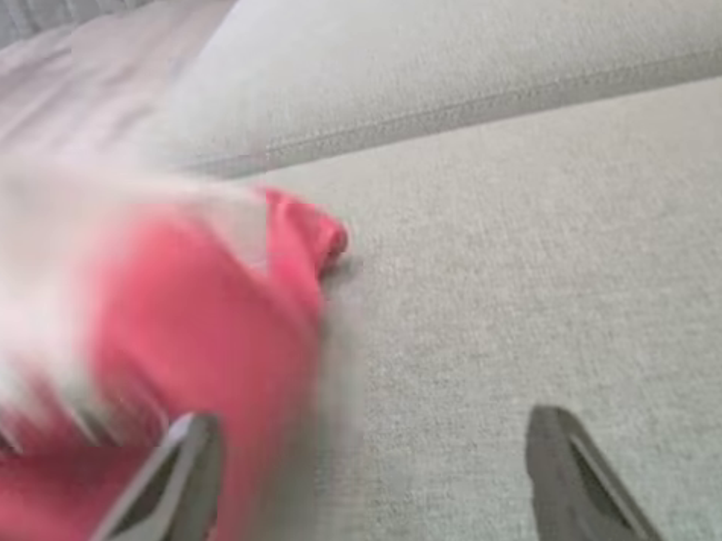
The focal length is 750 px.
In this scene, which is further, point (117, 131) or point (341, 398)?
point (117, 131)

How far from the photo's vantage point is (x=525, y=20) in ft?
1.961

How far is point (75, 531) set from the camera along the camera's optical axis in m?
0.170

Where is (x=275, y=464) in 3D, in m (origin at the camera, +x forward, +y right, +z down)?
(0.199, -0.023, 0.053)

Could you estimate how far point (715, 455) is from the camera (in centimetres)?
17.1

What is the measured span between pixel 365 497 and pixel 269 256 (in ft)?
0.293

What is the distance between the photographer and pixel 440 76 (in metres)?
0.578

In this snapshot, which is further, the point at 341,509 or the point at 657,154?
the point at 657,154

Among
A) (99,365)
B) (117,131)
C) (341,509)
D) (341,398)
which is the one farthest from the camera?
(117,131)

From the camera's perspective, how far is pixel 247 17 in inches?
34.53

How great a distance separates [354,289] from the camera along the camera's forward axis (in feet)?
0.870

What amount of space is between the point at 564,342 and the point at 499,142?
180mm

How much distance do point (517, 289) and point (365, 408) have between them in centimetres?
6.8

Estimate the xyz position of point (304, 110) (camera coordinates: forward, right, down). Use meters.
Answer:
(0.594, -0.042, -0.120)

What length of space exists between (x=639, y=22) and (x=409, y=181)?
0.316 meters

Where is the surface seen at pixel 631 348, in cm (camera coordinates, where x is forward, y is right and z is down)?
(20.8, 7.6, 2.2)

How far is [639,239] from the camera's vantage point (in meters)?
0.255

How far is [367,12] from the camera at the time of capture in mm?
694

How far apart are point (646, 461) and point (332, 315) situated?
116mm

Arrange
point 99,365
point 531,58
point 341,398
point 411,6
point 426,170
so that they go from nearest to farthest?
point 99,365
point 341,398
point 426,170
point 531,58
point 411,6

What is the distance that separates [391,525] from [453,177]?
0.650 feet

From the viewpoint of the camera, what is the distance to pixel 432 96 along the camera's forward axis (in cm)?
57.1

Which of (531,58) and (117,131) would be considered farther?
(117,131)
